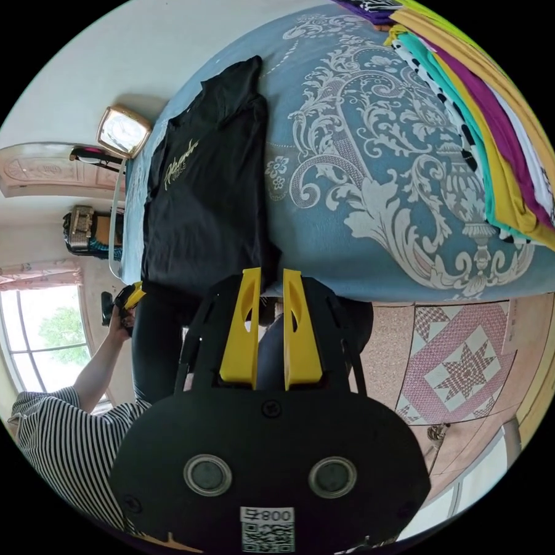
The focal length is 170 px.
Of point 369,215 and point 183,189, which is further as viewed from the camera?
point 183,189

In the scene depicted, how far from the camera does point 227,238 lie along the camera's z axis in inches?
14.88

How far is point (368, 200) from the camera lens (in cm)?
22.4

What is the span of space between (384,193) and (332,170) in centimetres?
9.5

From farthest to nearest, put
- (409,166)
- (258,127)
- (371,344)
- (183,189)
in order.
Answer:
(371,344) → (183,189) → (258,127) → (409,166)

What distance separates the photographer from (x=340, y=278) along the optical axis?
0.882 feet

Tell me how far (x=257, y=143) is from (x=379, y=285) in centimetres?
38.1

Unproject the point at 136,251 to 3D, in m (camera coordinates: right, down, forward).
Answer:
(-0.969, -0.178, 0.943)

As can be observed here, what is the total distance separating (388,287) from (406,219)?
10.2cm

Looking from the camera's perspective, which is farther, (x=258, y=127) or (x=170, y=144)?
(x=170, y=144)

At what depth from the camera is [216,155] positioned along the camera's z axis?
0.401 metres

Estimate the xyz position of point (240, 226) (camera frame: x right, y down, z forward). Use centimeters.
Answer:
(-8.0, -11.0, 36.1)

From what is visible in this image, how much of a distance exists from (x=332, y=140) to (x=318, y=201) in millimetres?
129

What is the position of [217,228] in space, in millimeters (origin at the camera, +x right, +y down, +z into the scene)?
(-147, -118, 394)

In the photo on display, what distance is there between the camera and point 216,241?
396mm

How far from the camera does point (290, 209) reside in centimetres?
30.1

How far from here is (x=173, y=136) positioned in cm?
61.1

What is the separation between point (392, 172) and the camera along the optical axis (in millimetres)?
199

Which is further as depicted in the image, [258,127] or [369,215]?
[258,127]

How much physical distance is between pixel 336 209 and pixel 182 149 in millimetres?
719

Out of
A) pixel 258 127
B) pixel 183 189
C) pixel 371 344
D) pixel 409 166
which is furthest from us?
pixel 371 344

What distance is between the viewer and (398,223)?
0.660 feet

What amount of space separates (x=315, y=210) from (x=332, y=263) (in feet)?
0.306
